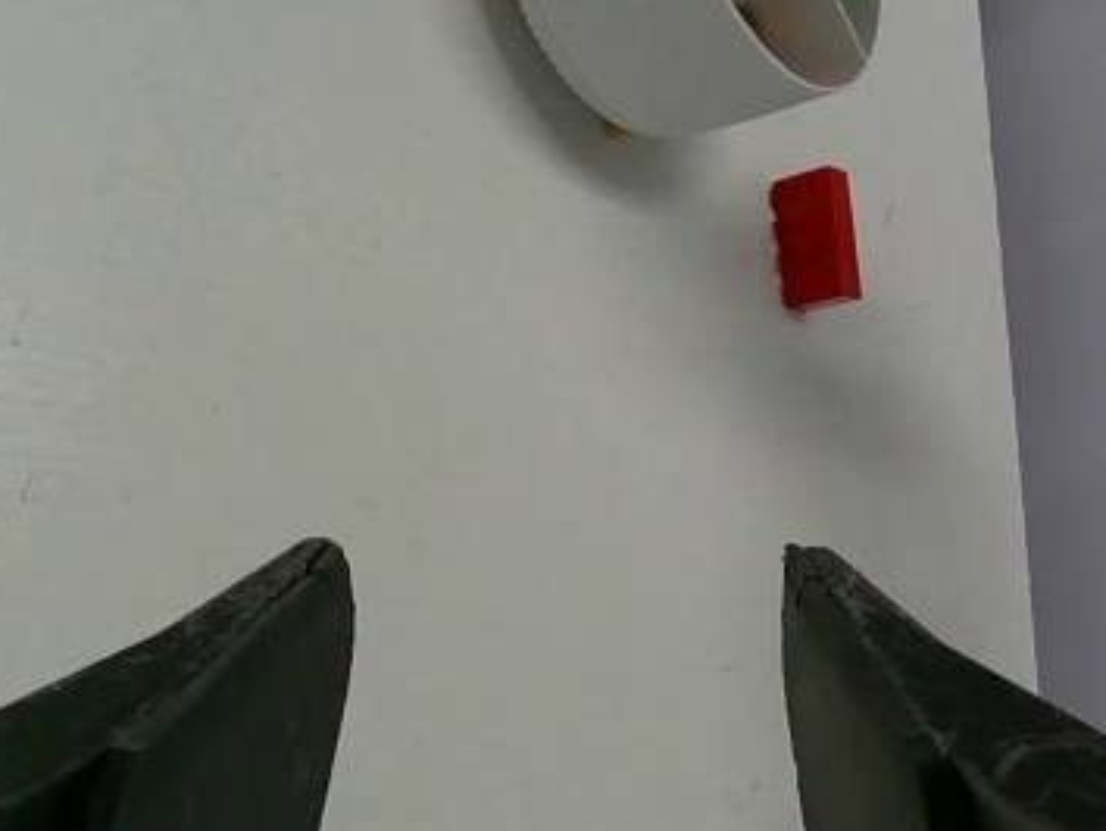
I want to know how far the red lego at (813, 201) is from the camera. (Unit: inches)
23.0 inches
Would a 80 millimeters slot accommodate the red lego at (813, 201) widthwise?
yes
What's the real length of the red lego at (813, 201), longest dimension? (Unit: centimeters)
6.5 centimeters
